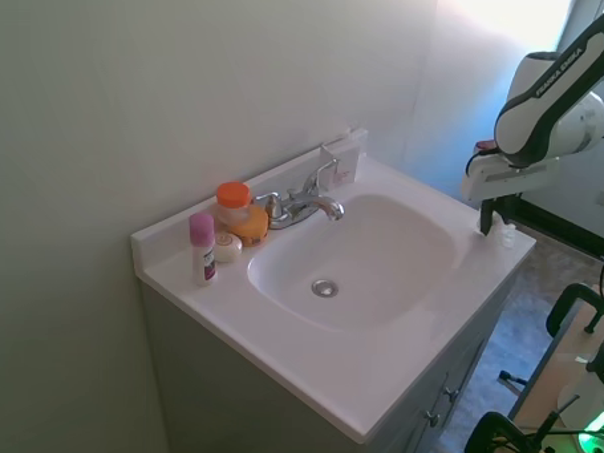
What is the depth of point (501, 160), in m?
0.933
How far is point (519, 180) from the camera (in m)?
0.976
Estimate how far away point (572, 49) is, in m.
0.678
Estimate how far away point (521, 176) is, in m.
0.970
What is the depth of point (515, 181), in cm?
97.3
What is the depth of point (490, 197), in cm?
97.5
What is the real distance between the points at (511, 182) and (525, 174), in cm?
2.9
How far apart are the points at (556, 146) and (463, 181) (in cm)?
19.9
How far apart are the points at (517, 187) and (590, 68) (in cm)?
33.5
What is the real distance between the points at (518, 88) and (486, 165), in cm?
13.3
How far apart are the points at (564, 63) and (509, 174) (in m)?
0.283
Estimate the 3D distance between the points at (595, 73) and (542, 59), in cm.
17.4
